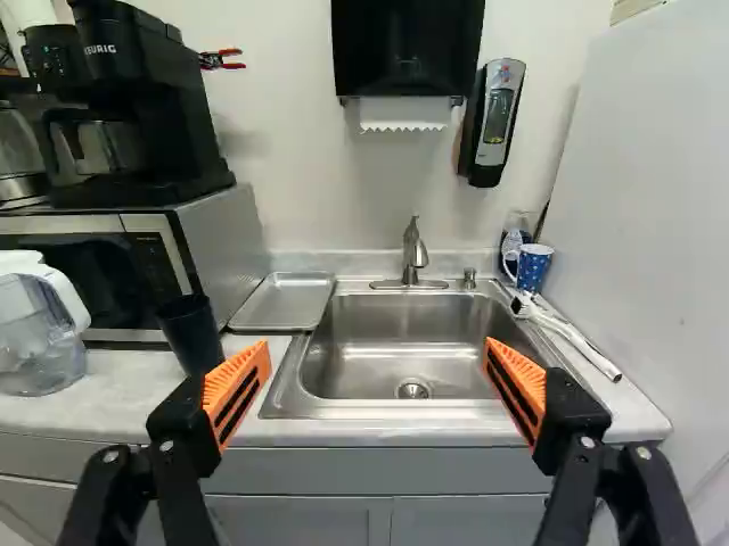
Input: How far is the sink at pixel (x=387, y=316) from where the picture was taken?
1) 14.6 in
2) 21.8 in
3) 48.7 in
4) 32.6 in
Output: 4
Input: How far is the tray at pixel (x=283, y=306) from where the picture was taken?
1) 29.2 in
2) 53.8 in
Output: 1
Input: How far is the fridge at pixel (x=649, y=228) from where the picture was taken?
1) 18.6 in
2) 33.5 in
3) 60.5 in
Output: 1
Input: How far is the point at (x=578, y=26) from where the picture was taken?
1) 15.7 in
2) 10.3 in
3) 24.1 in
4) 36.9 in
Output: 3
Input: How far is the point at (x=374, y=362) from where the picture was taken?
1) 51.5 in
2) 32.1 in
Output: 2
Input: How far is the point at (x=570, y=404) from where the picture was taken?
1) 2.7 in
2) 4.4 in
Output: 2
